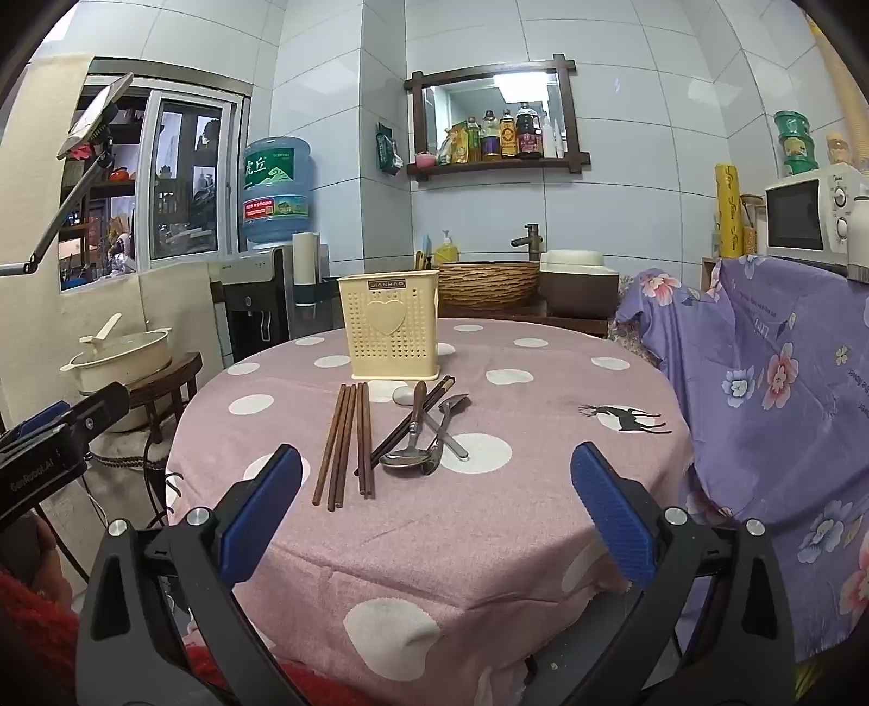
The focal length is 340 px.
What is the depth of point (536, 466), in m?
0.271
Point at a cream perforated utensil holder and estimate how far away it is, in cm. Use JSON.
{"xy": [390, 310], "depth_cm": 45.9}
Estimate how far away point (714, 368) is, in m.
0.678
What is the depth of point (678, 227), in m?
1.016
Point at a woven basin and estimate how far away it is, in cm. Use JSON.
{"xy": [472, 285], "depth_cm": 98.3}
